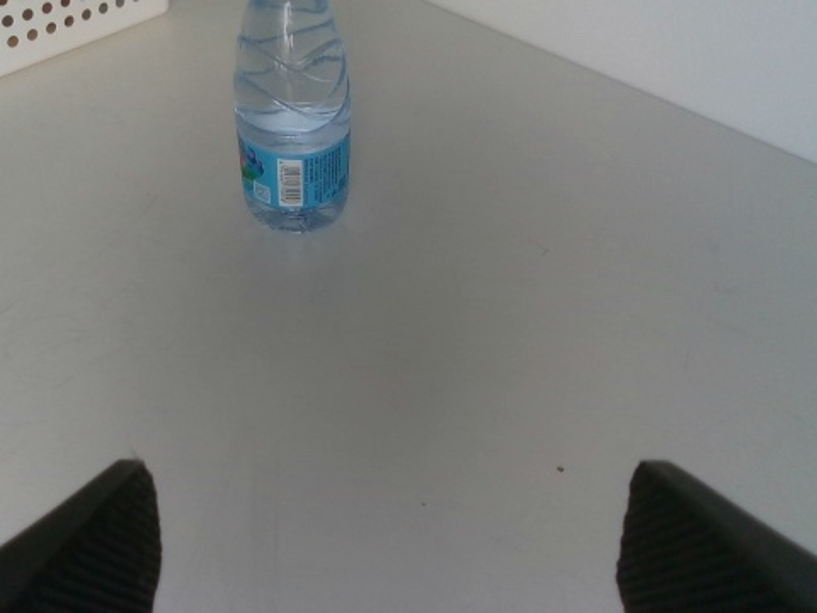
Before approaching the bottle, the arm must first move 1.5 inches left and 1.8 inches up.
Looking down the gripper's axis, the fingertips are behind the bottle by 12.4 inches.
